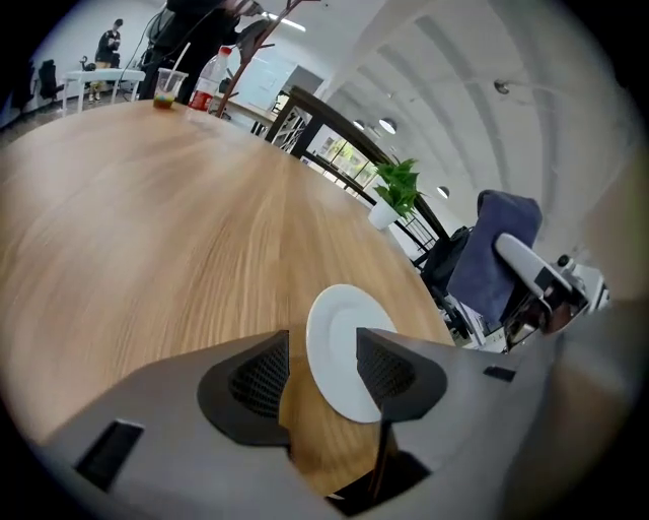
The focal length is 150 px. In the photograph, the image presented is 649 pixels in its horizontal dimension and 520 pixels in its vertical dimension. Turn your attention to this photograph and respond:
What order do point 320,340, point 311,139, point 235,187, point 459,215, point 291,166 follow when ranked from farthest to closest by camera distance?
1. point 459,215
2. point 311,139
3. point 291,166
4. point 235,187
5. point 320,340

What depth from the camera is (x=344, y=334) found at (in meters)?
0.151

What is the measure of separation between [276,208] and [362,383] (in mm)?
253

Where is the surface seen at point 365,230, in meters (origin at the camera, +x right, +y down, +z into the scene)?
(0.129, -0.081, 0.455)

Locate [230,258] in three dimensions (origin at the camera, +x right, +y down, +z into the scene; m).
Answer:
(-0.086, 0.002, 0.130)

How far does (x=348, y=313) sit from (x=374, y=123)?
6.799m

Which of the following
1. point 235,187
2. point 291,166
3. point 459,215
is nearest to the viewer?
point 235,187

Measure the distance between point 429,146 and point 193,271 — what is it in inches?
266.43

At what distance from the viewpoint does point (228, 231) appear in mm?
147

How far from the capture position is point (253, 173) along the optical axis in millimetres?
262

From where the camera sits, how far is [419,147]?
4357 mm

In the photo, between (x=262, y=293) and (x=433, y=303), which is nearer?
(x=262, y=293)

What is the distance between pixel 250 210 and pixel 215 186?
6.4 centimetres

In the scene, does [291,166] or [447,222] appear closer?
[291,166]

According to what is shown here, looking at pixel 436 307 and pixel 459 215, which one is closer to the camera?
pixel 436 307

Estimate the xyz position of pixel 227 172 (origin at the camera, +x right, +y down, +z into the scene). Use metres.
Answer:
(-0.160, -0.141, 0.214)

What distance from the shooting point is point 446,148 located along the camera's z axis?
367.3 cm

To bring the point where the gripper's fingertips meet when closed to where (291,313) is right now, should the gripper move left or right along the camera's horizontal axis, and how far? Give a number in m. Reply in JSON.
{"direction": "left", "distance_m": 0.037}

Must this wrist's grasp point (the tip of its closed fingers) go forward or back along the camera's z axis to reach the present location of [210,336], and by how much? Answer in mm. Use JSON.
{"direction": "back", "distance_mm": 28}

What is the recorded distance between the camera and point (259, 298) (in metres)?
0.125

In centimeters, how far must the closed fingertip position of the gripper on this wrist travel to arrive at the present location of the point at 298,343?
3.6

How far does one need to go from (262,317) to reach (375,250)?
13.48 inches

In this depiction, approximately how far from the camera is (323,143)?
5.288 meters

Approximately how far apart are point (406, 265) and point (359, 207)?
0.969 ft

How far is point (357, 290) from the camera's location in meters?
0.198

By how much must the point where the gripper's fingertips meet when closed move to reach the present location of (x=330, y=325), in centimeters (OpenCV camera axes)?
(-0.1, 1.5, 3.5)

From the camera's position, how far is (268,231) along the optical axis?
0.612 ft
